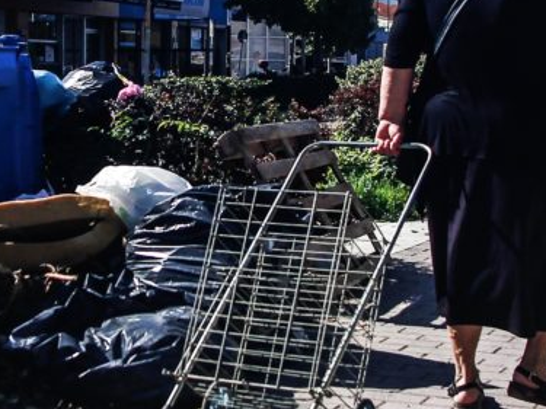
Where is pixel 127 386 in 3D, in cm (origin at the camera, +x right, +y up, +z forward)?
(-58, -73, 491)

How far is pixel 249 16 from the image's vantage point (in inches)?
1585

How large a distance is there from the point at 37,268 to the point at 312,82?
2633 cm

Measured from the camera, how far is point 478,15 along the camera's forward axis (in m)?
4.80

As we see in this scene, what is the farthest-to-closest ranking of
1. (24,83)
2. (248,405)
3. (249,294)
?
(24,83), (249,294), (248,405)

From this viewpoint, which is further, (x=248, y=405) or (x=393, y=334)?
(x=393, y=334)

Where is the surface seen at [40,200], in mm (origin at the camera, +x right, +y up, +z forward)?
(-1195, 21, 6251)

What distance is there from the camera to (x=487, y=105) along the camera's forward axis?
4.81 meters

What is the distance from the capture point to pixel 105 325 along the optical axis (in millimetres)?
5360

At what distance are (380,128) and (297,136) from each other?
235 centimetres

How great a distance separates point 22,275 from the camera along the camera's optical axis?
5.80 m

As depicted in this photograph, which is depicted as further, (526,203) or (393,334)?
(393,334)

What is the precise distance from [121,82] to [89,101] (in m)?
0.64

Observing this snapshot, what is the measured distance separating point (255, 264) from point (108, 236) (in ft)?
4.02

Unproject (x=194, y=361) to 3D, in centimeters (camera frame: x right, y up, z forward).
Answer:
(-29, -58, 459)

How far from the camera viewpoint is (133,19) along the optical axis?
34.3m

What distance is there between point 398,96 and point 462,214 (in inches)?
22.1

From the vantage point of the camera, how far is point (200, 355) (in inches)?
195

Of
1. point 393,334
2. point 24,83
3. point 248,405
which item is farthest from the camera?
point 24,83

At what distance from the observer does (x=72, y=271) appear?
20.4 ft

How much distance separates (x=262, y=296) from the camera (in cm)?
536

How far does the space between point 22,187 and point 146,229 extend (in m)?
1.96

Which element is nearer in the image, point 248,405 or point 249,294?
point 248,405
